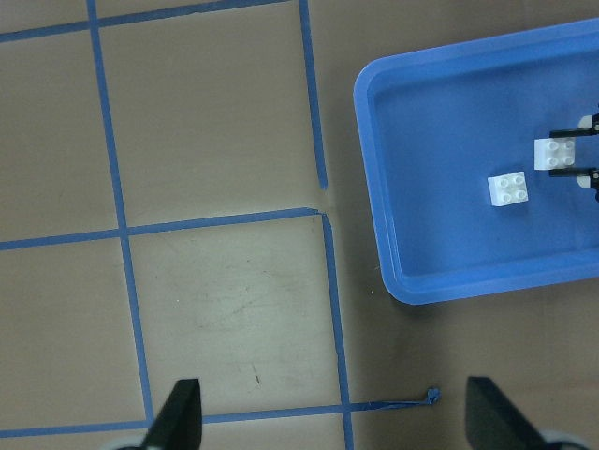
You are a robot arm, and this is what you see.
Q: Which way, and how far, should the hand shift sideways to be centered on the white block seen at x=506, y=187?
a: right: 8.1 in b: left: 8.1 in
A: a: right: 8.1 in
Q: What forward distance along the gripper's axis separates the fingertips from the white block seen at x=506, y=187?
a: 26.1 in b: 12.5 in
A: b: 12.5 in
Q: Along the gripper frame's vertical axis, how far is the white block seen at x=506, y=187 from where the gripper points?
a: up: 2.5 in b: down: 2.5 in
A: a: up: 2.5 in
